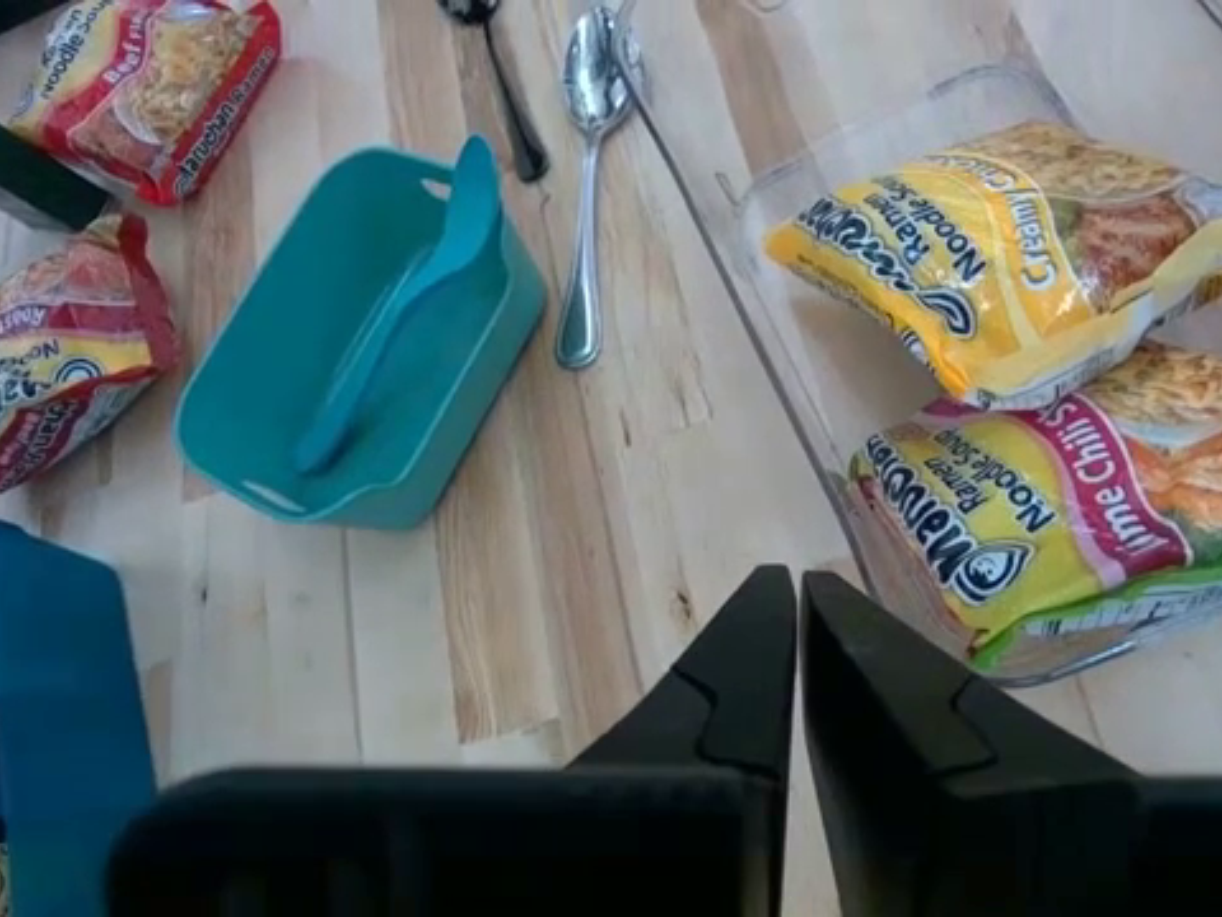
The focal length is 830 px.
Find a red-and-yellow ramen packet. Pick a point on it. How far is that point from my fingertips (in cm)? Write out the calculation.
Where the fingertips would meet: at (800, 601), depth: about 10.9 cm
Red-and-yellow ramen packet: at (62, 342), depth: about 38.8 cm
Ahead = object depth - fingertip depth = 38.8 - 10.9 = 27.9 cm
Right of the fingertips: about -32.3 cm
Down from the fingertips: about -7.4 cm
Straight-line distance = sqrt(ahead^2 + right^2 + down^2) = sqrt(27.9^2 + (-32.3)^2 + (-7.4)^2) = 43.3 cm
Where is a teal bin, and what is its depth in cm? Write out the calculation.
Location: (367, 227)
Edges: (259, 270), (487, 406)
Apparent span = sqrt((487 - 259)^2 + (406 - 270)^2) = 265 px
Real span: about 11.3 cm
Distance = focal length * real span / apparent span = 830 * 11.3 / 265 = 35.4 cm
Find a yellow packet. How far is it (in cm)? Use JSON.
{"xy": [1034, 243], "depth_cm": 23.8}
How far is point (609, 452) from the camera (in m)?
0.35
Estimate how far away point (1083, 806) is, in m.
0.04
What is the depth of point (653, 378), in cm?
35.1
